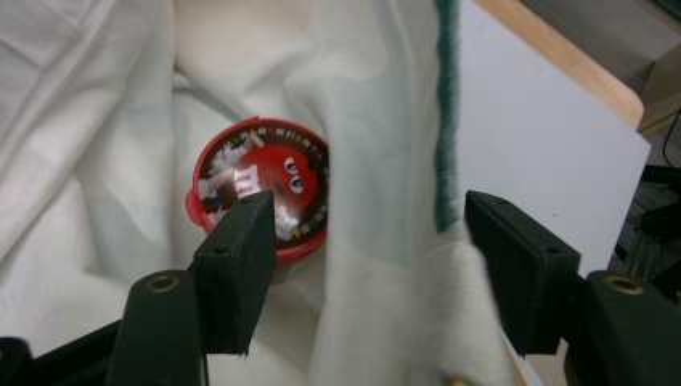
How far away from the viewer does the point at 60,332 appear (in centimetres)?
12.1

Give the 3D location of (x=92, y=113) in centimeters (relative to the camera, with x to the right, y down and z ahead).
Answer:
(-13.0, -4.2, 18.2)

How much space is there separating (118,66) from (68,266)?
9.6cm

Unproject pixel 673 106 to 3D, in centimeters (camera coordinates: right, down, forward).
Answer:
(113.0, -29.0, 117.6)

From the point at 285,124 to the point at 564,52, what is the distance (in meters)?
0.392

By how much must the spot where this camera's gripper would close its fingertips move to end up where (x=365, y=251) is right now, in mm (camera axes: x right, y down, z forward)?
(1, 16, 20)

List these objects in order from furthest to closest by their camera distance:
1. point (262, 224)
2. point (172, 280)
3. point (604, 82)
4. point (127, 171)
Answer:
1. point (604, 82)
2. point (127, 171)
3. point (262, 224)
4. point (172, 280)

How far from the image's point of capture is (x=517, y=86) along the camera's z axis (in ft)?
1.059

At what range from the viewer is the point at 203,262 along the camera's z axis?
69 mm

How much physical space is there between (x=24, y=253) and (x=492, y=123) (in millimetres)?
315

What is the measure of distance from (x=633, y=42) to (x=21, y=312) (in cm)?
213.5

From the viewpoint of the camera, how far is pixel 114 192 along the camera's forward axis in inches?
7.05

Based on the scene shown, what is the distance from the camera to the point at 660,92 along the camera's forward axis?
4.244 feet

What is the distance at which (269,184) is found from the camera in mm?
143

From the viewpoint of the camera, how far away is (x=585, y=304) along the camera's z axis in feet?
0.208

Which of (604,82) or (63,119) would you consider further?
(604,82)

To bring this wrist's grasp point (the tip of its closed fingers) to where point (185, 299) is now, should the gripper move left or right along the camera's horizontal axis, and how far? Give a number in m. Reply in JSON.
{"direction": "left", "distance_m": 0.035}

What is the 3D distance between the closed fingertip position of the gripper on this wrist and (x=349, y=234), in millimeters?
24

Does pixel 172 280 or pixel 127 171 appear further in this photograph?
pixel 127 171

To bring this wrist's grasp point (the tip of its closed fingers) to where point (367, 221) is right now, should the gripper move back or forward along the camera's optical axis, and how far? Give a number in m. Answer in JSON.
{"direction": "forward", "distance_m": 0.024}

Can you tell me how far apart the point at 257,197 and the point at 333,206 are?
42 mm

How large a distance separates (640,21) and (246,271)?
226.5cm

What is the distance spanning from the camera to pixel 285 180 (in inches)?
5.74

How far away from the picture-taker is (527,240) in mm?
73

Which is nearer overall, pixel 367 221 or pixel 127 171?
pixel 367 221

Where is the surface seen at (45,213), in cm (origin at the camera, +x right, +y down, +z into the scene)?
(-13.3, 0.9, 15.7)

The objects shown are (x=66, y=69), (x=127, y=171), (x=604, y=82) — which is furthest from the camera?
(x=604, y=82)
